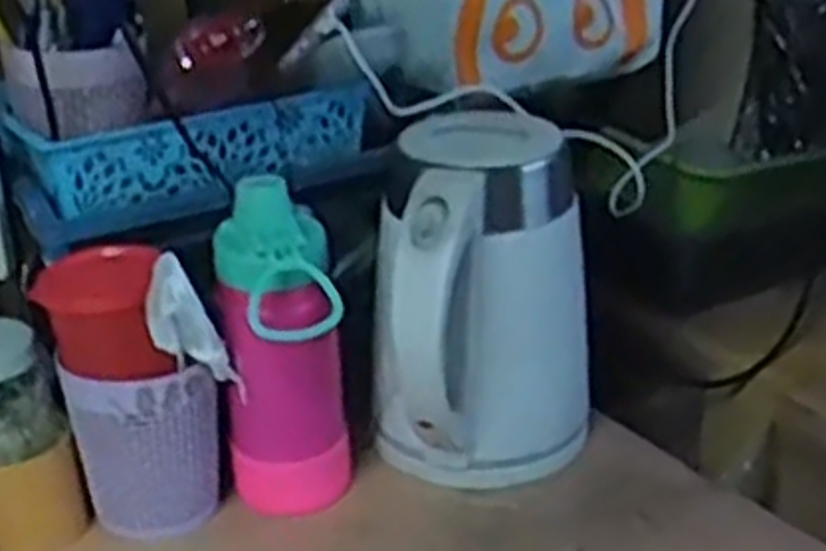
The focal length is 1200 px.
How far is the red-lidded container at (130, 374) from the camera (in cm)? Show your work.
Endpoints: (101, 245), (189, 531)
True size ≈ 18.4 cm
Apparent size = √((189 - 101)² + (531 - 245)²) = 299 px
Depth = focal length · true size / apparent size = 1200 · 18.4 / 299 = 73.8 cm
